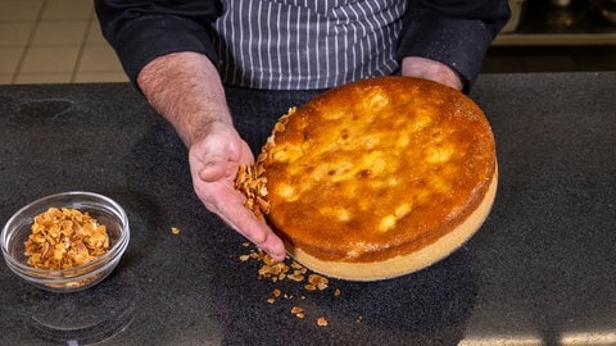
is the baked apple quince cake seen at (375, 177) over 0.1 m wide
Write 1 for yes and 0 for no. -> 1
